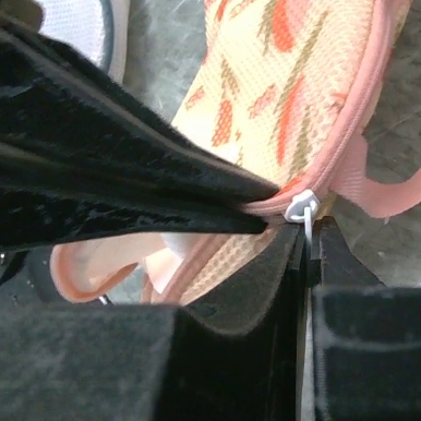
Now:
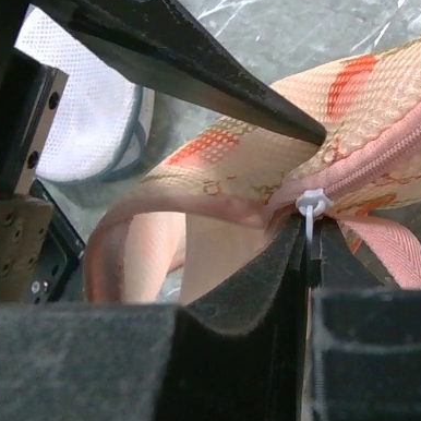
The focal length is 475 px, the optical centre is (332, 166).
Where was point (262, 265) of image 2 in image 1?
on the gripper
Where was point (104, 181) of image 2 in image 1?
hidden
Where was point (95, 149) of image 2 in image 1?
hidden
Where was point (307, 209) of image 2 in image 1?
moved
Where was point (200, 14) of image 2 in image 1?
out of view
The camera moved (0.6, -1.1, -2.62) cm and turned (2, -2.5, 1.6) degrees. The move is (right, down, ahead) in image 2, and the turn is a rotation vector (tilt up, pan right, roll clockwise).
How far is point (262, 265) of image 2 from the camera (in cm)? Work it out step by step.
Same point in image 1: it moves with the camera, so can't triangulate
Depth ~ 9.8 cm
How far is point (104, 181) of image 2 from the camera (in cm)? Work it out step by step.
Same point in image 1: hidden, so can't triangulate
Depth ~ 40.7 cm
